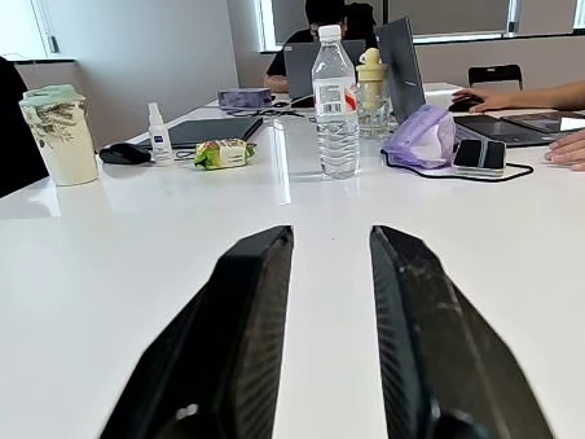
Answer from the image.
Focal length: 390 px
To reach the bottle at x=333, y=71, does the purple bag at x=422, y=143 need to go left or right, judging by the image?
Left

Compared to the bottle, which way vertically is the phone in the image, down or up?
Down

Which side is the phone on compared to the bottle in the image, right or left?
Right

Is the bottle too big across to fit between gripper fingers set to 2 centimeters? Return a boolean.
True

